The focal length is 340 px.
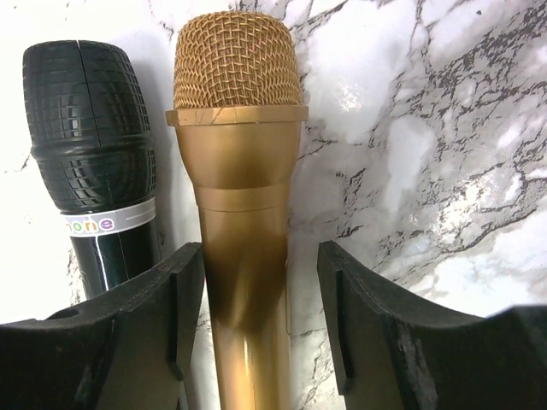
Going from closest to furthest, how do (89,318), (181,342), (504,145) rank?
1. (89,318)
2. (181,342)
3. (504,145)

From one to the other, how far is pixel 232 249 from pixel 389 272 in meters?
0.073

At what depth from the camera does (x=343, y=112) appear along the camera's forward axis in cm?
14.0

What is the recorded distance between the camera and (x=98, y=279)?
136mm

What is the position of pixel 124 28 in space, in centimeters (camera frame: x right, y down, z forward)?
(-6.9, -8.1, 15.1)

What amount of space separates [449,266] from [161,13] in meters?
0.168

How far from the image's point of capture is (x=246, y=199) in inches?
4.62

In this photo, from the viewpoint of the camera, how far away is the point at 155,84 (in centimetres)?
15.3

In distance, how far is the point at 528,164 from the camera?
131 millimetres

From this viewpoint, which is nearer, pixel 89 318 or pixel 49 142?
pixel 89 318

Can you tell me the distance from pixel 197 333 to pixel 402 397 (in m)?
0.133

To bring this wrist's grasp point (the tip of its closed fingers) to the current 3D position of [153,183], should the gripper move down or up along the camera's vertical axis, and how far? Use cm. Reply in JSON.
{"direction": "up", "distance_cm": 3.0}

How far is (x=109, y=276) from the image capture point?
13.5 cm

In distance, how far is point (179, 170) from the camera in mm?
159

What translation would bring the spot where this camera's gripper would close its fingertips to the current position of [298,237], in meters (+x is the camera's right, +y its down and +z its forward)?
(0.017, -0.006, 0.005)

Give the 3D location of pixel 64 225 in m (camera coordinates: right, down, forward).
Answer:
(-0.113, 0.010, 0.177)

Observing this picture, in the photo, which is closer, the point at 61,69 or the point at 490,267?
the point at 61,69

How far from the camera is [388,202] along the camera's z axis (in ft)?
0.473

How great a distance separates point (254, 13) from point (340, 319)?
104 millimetres

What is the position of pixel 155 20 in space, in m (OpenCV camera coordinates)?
(-0.054, -0.083, 0.147)

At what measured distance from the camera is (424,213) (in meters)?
0.142

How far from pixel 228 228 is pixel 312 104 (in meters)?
0.064

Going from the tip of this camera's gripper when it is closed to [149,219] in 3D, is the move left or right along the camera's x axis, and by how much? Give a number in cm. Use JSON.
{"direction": "left", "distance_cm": 4.8}

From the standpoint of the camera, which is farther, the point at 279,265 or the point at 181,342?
the point at 279,265

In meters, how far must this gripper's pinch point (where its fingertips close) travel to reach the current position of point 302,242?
0.019

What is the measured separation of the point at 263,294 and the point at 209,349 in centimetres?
6.8

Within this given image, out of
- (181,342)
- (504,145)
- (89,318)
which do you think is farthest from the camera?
(504,145)
